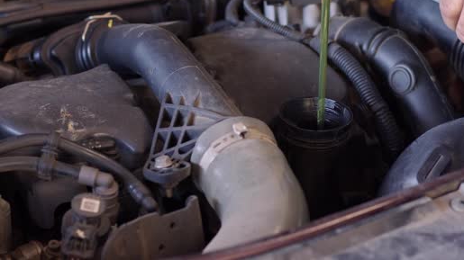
Operator: the black engine cover at (x=262, y=70) or the worn hose at (x=246, y=182) nearer to camera
Robot: the worn hose
Operator: I'm curious how wide the worn hose at (x=246, y=182) is.
Robot: approx. 2.9 inches
Operator: How wide should I open the fingers to get around the black rubber hose at (x=154, y=63)?
Robot: approx. 2.2 inches
Operator: Find the real distance, not the image one, between the black engine cover at (x=262, y=70) and the black rubber hose at (x=154, y=63).
Robot: approx. 5.3 inches
Operator: What's the camera depth reading for the black rubber hose at (x=154, y=63)?
Robot: approx. 33.9 inches
